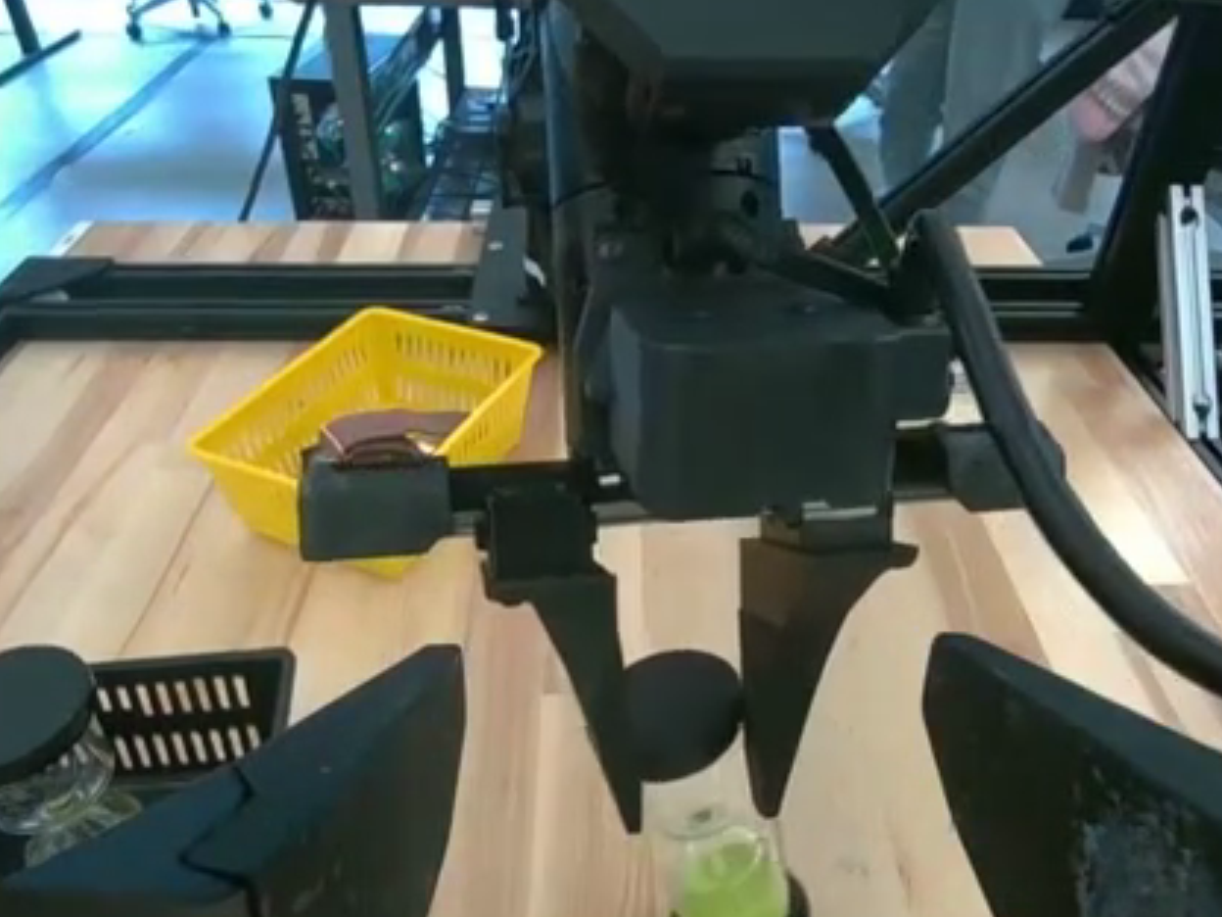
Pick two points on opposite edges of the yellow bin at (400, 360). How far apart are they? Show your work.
Actual size ≈ 17.1 cm
Edge pixels: (213, 476), (531, 344)
Apparent size = √((531 − 213)² + (476 − 344)²) = 344 px
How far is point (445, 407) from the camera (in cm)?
54.5
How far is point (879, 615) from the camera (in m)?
0.436
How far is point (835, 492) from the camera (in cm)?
17.2
